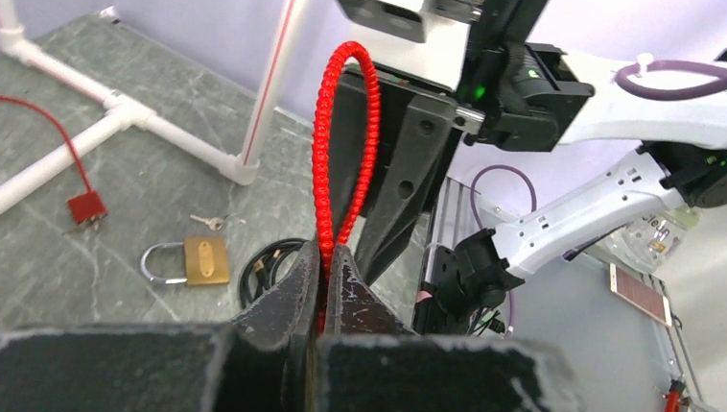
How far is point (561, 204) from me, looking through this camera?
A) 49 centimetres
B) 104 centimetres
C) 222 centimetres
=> A) 49 centimetres
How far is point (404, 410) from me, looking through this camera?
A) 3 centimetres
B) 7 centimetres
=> A) 3 centimetres
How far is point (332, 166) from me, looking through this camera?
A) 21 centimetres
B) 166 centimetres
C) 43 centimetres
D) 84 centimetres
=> A) 21 centimetres
